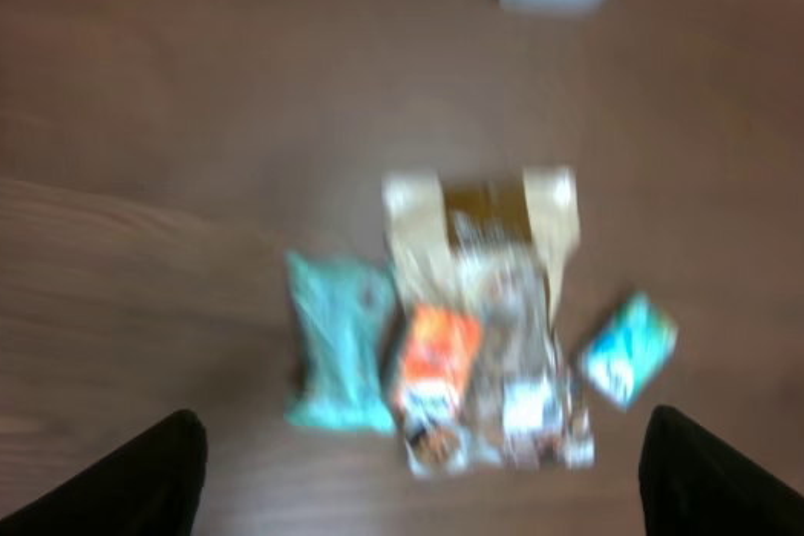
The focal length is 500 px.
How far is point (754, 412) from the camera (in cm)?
46.5
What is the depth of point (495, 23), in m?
0.408
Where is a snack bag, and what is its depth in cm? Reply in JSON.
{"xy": [342, 290], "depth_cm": 36.5}
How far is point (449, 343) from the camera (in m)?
0.361
